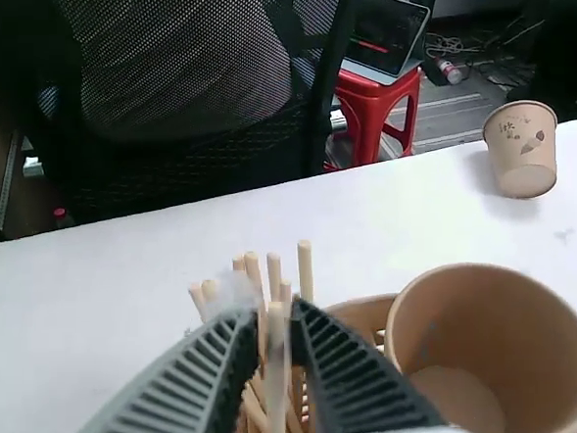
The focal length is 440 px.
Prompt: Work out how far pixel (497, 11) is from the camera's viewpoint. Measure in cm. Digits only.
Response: 244.4

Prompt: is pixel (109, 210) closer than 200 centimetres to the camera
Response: yes

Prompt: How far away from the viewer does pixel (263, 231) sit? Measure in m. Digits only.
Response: 0.433

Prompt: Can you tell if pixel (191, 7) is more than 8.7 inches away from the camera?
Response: yes

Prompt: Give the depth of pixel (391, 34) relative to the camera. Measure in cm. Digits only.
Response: 114.9

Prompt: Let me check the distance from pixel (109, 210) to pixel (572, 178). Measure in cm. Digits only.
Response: 59.0

